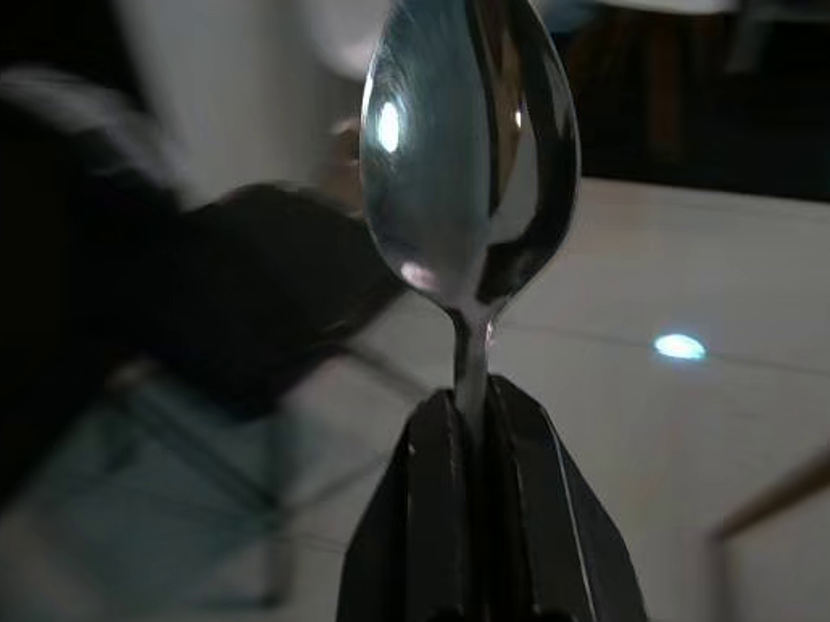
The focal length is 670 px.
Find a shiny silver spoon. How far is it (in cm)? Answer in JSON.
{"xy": [466, 134], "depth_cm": 11.3}
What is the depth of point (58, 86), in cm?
73.3
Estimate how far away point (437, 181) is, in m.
0.116
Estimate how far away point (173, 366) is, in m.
0.792
